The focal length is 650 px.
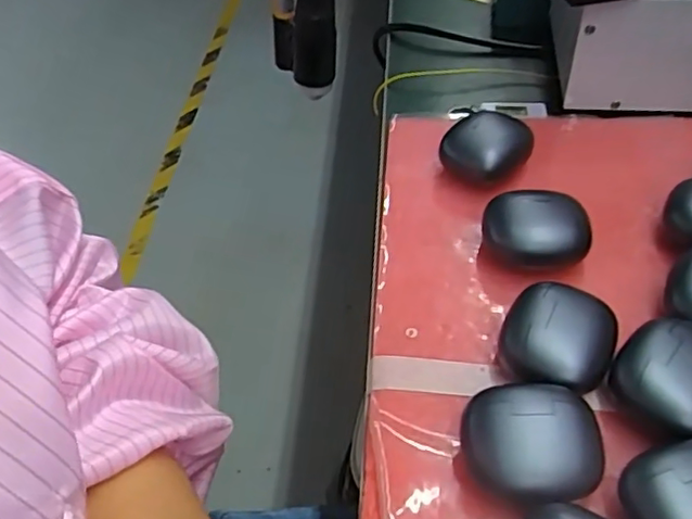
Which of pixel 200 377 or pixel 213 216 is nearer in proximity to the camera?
pixel 200 377

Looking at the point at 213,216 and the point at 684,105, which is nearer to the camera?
the point at 684,105

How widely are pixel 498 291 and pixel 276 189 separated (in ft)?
6.602

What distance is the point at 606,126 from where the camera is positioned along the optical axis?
0.453 m

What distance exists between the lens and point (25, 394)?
0.135 m

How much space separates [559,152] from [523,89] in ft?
0.292

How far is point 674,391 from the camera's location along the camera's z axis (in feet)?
0.912

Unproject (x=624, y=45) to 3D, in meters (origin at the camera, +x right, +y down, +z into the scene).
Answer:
(0.181, -0.140, 0.421)

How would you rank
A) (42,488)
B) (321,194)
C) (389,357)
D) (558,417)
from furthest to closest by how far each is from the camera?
(321,194) > (389,357) > (558,417) > (42,488)

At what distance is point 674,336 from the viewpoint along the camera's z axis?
0.956 feet

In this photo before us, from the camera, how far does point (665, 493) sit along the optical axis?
0.815 ft

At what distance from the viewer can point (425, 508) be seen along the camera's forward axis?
0.902 feet

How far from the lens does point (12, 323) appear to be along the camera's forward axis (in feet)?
0.449

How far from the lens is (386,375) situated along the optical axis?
1.067 feet

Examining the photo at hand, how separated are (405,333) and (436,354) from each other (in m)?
0.020

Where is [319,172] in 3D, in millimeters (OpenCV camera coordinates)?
(-93, -305, 2257)

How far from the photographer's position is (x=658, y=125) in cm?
44.8

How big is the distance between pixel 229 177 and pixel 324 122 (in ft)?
1.345

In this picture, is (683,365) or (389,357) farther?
(389,357)

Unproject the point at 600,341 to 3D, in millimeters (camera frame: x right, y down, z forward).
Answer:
(119, 38, 302)

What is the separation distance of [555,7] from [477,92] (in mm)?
111

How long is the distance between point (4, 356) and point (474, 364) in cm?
23.4

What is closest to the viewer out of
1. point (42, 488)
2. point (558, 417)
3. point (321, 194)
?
point (42, 488)
